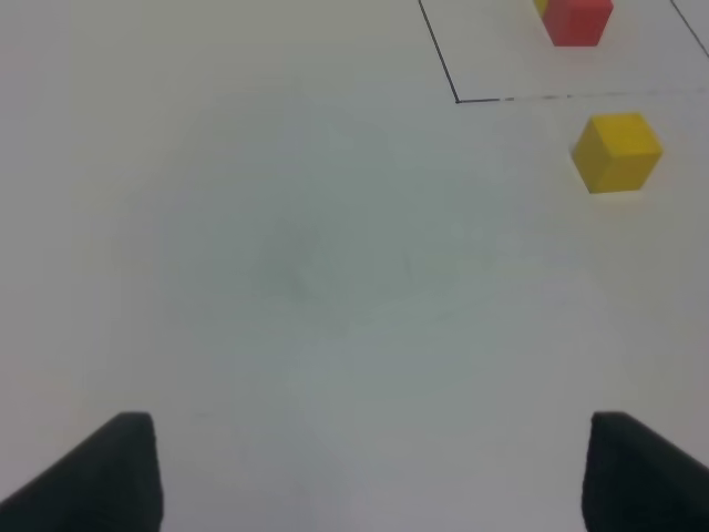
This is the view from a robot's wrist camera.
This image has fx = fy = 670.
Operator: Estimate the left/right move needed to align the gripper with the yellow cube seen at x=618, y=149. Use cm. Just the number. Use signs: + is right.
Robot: +17.4
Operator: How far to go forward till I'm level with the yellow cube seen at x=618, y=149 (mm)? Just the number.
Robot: 353
